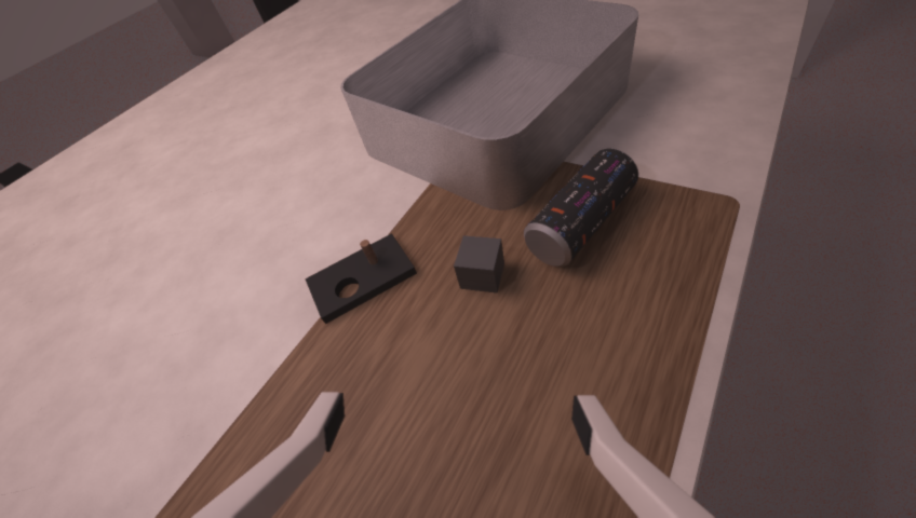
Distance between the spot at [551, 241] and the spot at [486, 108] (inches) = 12
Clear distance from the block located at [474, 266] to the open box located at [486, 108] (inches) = 3
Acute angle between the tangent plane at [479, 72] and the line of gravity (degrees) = 90
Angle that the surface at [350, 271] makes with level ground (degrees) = 0
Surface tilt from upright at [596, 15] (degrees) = 0
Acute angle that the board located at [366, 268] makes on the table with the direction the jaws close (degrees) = 30
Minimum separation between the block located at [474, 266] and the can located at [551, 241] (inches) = 1
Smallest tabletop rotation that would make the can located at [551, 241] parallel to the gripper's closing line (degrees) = 49
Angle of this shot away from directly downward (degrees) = 40
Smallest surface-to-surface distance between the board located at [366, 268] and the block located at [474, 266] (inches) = 2
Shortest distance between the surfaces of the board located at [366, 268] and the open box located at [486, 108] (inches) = 4
